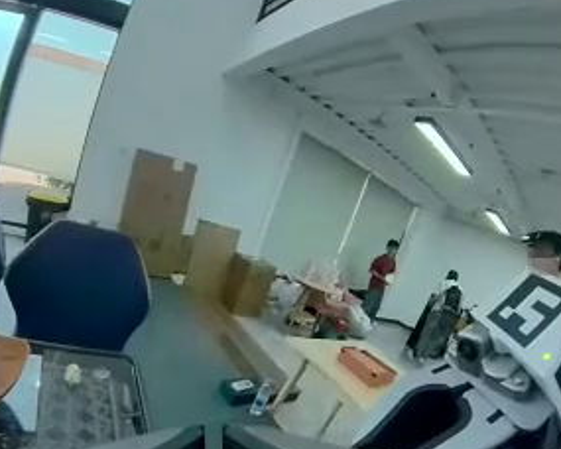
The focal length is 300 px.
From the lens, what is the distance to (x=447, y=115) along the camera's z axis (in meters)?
2.90

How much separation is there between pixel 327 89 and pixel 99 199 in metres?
2.86

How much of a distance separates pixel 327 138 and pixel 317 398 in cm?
333.9

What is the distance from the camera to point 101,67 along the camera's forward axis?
2760 mm

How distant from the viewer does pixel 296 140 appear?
13.087 feet

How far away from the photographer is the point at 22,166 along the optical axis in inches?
96.09

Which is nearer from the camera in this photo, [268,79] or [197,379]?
[197,379]

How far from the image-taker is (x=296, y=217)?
14.196ft

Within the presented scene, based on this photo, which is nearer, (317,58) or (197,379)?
(197,379)

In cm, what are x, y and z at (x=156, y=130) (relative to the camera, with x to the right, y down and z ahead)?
(-126.9, -103.6, 298.2)

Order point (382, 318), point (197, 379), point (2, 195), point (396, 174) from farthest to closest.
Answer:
1. point (382, 318)
2. point (396, 174)
3. point (2, 195)
4. point (197, 379)

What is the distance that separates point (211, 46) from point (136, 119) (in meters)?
1.16

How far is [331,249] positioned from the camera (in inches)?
191.49

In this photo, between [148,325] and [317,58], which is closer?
[148,325]

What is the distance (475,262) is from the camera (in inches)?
197.20

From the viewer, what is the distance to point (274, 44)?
2.50 meters

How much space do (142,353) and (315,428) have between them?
135.5 centimetres

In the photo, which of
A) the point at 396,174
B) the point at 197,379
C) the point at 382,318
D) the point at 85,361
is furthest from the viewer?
the point at 382,318

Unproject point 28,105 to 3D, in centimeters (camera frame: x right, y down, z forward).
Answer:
(-249.1, -138.2, 237.8)

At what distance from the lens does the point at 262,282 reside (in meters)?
3.69

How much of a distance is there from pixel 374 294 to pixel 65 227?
4879 mm

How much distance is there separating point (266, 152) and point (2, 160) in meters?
3.04

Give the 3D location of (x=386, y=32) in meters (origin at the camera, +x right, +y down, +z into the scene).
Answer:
(0.716, -1.248, 1.845)
